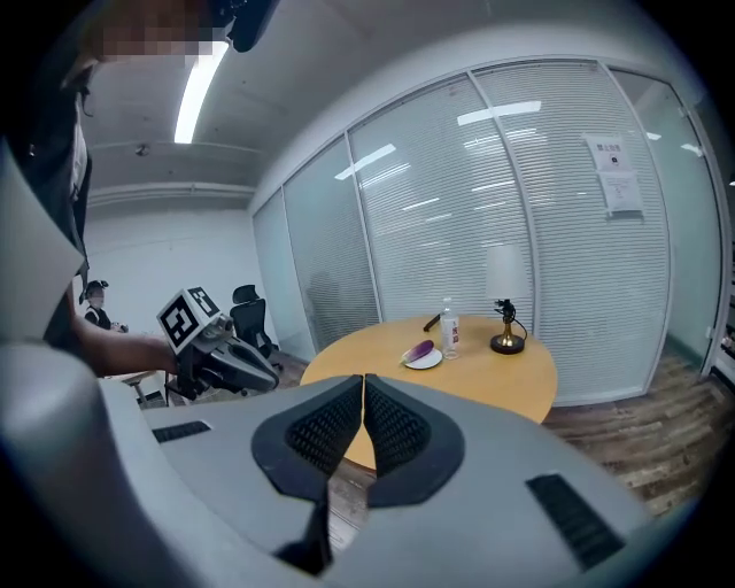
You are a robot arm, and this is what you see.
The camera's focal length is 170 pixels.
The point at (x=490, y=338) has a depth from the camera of 0.655 m.
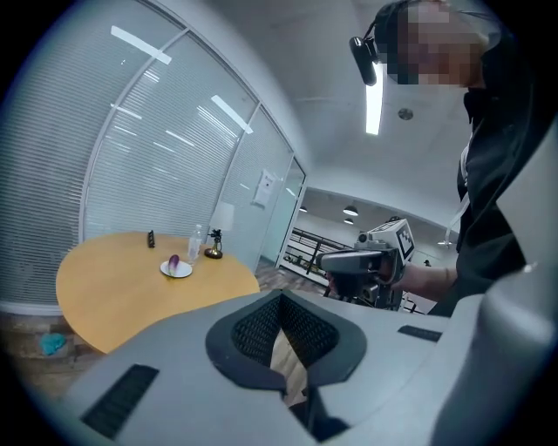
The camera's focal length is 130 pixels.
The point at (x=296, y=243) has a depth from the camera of 3.439 m.
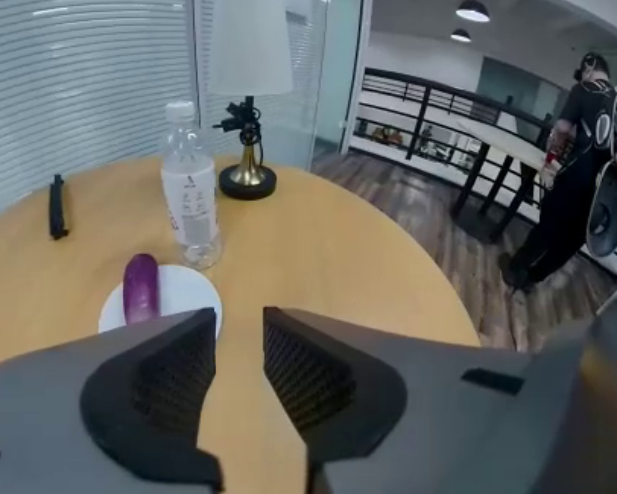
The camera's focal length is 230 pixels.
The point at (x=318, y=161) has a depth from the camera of 2.331 m.
